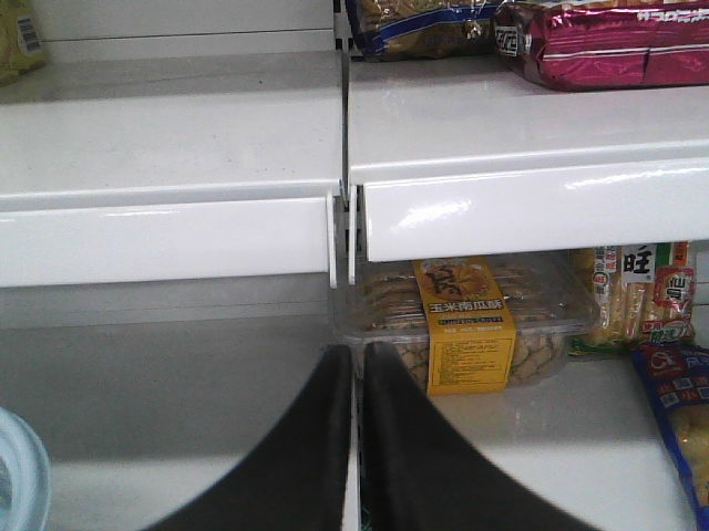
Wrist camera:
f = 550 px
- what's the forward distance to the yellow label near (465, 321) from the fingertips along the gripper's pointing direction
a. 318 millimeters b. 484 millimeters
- a
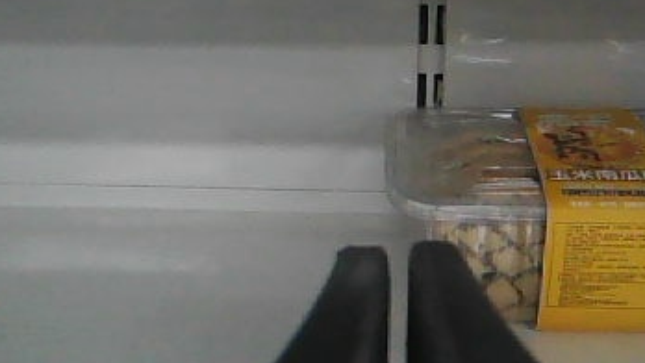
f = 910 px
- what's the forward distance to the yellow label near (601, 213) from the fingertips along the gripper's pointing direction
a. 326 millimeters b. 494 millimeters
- a
